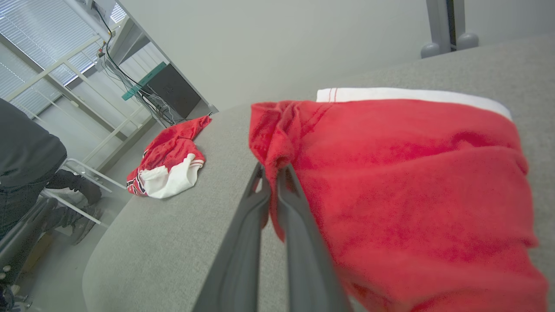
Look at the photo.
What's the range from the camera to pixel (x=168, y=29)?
roughly 81.3 centimetres

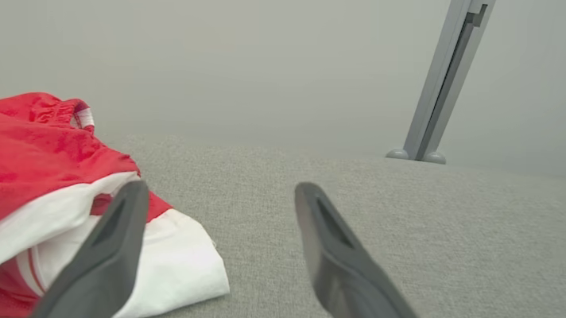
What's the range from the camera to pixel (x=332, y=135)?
roughly 73.3 centimetres

